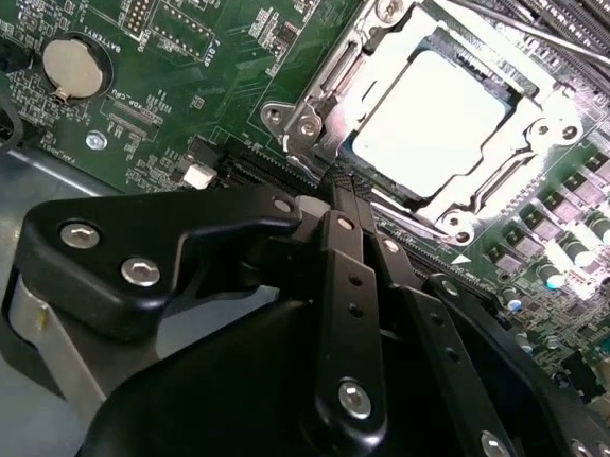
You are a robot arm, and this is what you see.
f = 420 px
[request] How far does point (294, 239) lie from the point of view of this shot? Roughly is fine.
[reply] Around 111 mm.
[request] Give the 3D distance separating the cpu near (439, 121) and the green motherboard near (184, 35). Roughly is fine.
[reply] Around 92 mm.
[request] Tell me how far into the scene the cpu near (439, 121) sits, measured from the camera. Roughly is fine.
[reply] Around 145 mm.
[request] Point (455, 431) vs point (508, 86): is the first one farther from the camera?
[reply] No.
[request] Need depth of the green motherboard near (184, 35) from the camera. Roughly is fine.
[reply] Around 141 mm.
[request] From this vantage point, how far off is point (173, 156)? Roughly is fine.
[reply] Around 165 mm.
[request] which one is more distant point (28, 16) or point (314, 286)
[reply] Point (28, 16).
